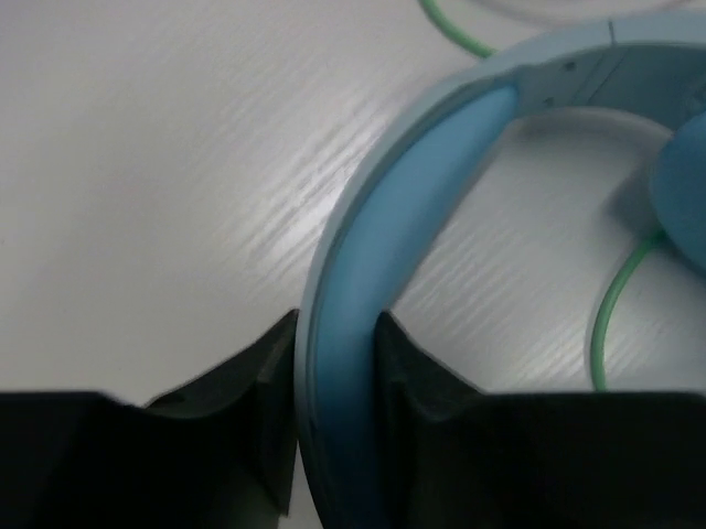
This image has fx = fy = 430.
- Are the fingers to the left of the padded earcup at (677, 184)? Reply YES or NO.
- YES
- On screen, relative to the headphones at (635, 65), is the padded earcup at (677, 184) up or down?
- down
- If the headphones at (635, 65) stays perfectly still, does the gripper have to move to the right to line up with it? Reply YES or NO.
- YES
